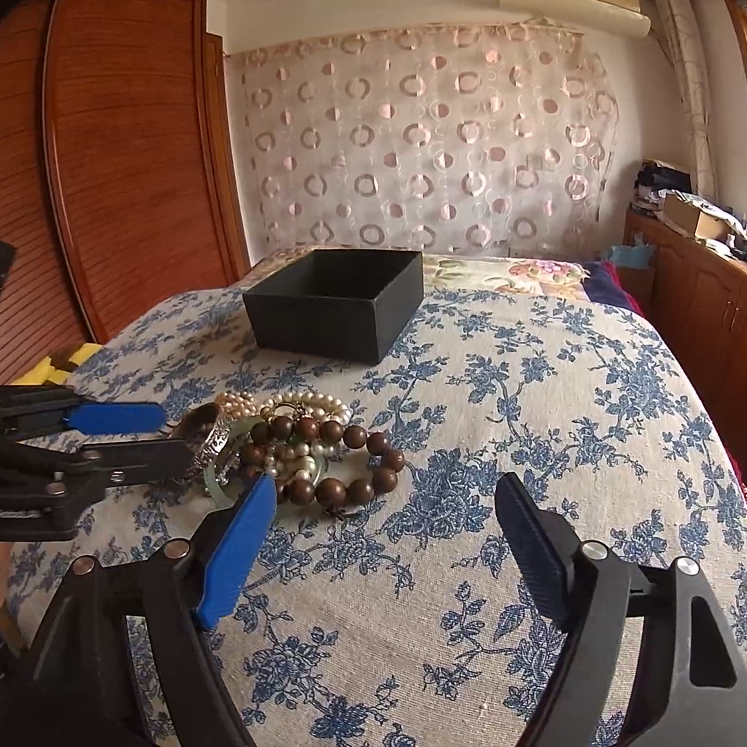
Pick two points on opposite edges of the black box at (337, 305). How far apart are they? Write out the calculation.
Real span ≈ 15.6 cm
Edge pixels: (244, 303), (416, 308)
Apparent span = √((416 - 244)² + (308 - 303)²) = 172 px
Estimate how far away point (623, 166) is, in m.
1.41
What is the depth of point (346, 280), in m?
0.37
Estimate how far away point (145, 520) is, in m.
0.17
